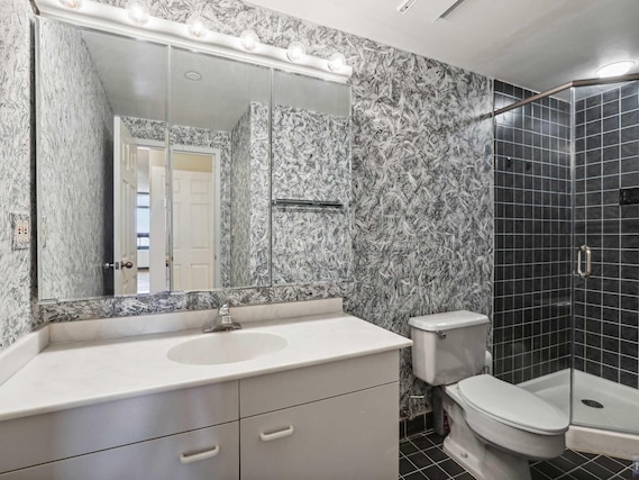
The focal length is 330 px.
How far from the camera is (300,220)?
162 cm

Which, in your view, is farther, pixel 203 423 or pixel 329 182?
pixel 329 182

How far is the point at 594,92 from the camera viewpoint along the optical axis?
229 centimetres

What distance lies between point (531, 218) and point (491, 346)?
924 millimetres

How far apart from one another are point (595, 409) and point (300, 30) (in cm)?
283

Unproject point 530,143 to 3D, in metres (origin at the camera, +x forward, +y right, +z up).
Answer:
(2.26, 1.46, 0.67)

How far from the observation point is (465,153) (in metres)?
2.08

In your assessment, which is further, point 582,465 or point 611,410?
point 611,410

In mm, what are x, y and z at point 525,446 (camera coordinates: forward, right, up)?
(1349, 845, -848)

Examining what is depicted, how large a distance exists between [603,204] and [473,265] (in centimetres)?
118

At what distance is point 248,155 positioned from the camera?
149 cm

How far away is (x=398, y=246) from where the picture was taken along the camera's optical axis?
186cm

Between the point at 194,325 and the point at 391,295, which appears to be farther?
the point at 391,295

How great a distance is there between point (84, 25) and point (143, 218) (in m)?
0.72

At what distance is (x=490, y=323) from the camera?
2201 millimetres

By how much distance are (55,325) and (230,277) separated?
631 mm

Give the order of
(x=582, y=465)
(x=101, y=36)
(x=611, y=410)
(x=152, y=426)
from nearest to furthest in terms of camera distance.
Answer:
(x=152, y=426), (x=101, y=36), (x=582, y=465), (x=611, y=410)

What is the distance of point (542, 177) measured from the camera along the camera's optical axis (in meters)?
2.27

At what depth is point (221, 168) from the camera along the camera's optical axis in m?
1.42

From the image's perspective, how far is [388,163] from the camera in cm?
183

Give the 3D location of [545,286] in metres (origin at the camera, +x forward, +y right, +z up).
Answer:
(2.30, 1.59, -0.32)

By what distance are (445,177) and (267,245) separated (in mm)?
1177

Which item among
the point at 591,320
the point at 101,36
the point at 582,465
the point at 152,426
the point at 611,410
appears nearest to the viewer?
the point at 152,426
